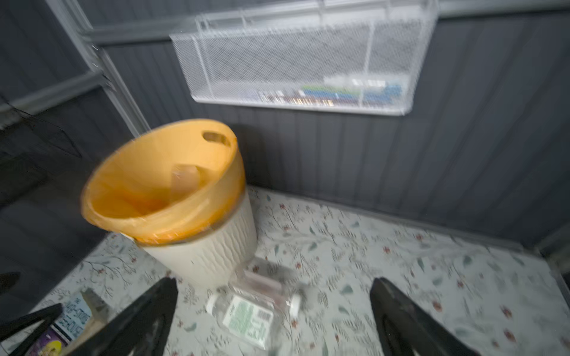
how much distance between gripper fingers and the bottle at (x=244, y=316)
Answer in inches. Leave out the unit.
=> 14.8
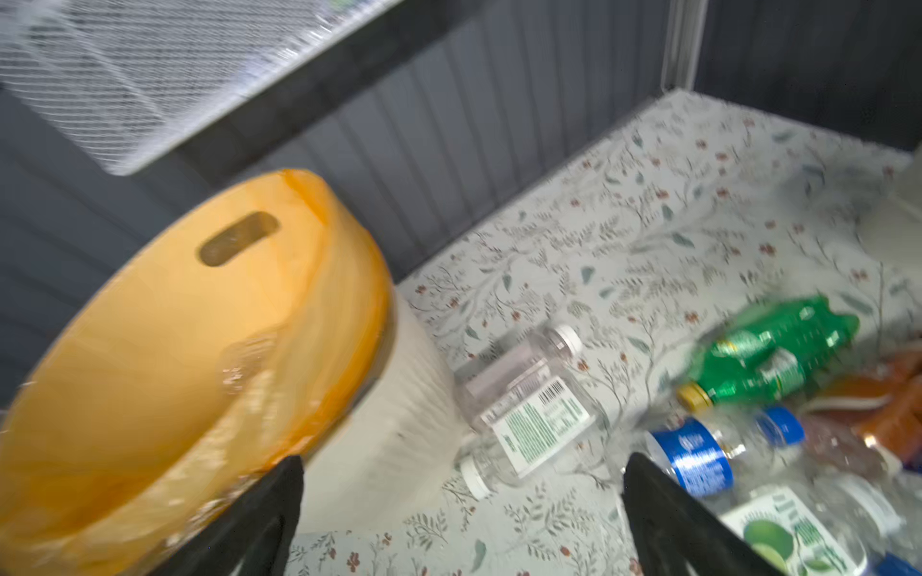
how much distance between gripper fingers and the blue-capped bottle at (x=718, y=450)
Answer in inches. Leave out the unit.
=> 11.1
